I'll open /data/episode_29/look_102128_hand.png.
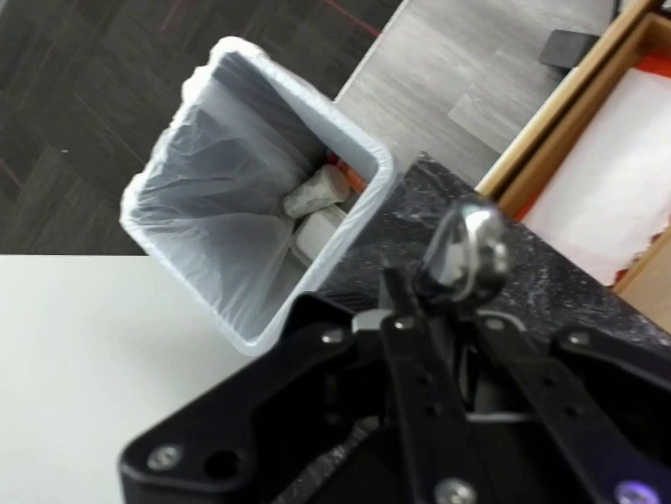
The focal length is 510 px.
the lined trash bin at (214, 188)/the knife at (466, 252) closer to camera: the knife
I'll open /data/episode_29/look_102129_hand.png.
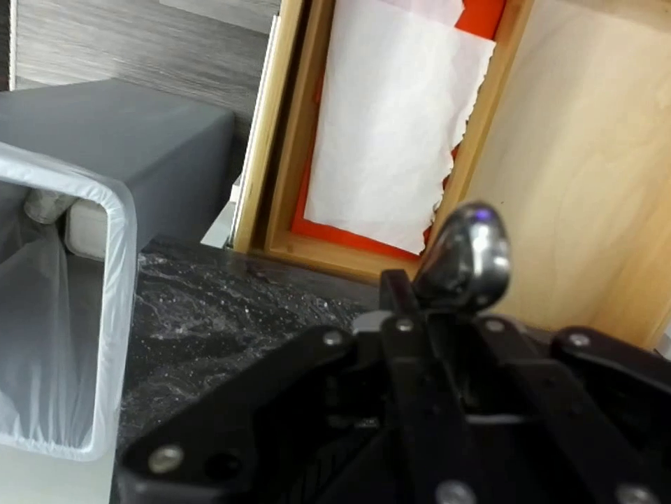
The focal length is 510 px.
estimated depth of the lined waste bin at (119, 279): 0.540 metres
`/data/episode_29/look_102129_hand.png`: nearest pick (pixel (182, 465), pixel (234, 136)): pixel (182, 465)
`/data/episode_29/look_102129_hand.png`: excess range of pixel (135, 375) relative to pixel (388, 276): 0.226 metres
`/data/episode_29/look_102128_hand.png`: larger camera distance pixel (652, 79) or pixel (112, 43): pixel (112, 43)
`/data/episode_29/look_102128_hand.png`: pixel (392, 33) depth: 1.453 metres
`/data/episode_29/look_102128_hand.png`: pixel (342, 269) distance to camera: 0.542 metres
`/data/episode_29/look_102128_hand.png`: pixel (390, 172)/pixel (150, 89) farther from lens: pixel (150, 89)
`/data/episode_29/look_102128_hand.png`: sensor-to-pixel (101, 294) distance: 1.072 metres
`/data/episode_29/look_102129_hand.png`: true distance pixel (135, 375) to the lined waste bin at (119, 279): 0.179 metres
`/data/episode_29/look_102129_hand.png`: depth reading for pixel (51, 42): 1.122 metres
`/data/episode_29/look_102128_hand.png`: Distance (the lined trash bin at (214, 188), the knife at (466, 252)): 0.882 metres
